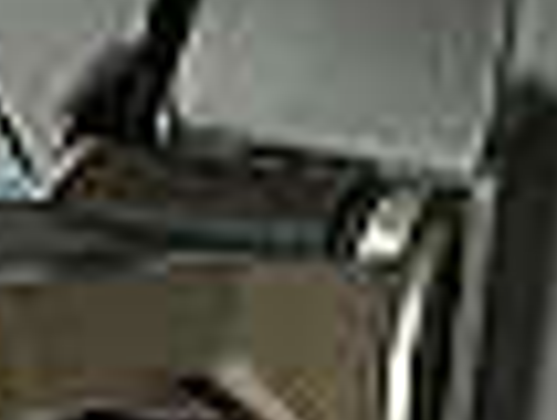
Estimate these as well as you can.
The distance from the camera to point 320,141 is 0.467 m.
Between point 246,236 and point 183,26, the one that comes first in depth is point 246,236.
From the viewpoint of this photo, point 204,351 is 0.256 m away.
